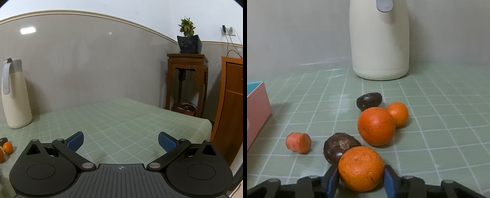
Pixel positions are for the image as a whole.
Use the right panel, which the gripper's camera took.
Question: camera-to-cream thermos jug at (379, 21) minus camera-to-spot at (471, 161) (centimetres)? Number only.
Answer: 15.7

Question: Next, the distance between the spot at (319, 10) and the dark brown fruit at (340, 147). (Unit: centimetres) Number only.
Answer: 41.7

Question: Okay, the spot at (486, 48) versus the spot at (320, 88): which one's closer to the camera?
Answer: spot at (320, 88)

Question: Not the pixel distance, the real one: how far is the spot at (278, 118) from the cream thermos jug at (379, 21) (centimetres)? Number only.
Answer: 24.2

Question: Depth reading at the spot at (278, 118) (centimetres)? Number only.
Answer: 26.6

